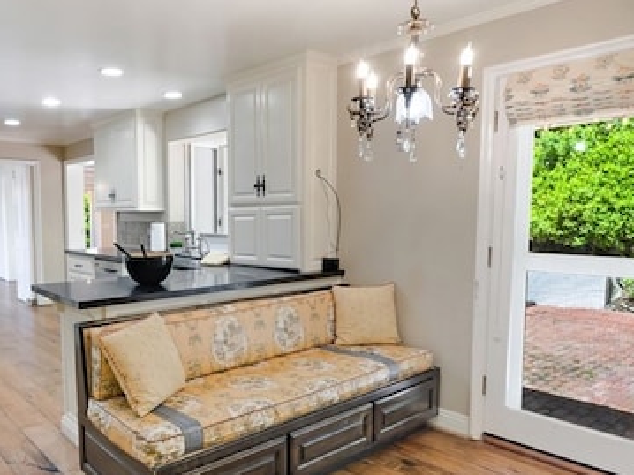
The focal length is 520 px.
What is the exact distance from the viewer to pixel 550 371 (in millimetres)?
3071

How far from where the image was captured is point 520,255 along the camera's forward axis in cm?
309

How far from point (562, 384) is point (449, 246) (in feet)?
3.08

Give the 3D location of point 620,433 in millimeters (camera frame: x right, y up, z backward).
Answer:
(1468, -982, -2835)

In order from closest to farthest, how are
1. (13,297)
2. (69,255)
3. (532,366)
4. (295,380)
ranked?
(295,380) < (532,366) < (69,255) < (13,297)

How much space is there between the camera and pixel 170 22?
9.40ft

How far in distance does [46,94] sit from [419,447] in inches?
159

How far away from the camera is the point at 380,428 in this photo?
288cm

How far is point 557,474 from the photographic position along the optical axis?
284 cm

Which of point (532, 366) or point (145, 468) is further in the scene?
point (532, 366)

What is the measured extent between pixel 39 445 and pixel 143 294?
1.14m

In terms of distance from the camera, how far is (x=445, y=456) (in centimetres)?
297

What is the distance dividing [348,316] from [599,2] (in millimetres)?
2069

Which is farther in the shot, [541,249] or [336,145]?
[336,145]

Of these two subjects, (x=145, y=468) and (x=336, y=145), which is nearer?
(x=145, y=468)

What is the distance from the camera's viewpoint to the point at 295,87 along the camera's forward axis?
142 inches

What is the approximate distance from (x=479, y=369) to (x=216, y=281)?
1.63 metres

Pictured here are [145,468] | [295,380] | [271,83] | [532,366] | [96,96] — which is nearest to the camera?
[145,468]

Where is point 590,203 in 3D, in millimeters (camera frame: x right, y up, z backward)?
(1344, 160, -2918)

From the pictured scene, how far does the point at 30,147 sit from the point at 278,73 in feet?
15.5

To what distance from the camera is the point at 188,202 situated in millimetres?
5225

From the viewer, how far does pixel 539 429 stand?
3.03 meters

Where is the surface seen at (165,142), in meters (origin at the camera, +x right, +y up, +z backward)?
(-1.60, 0.99, -5.21)
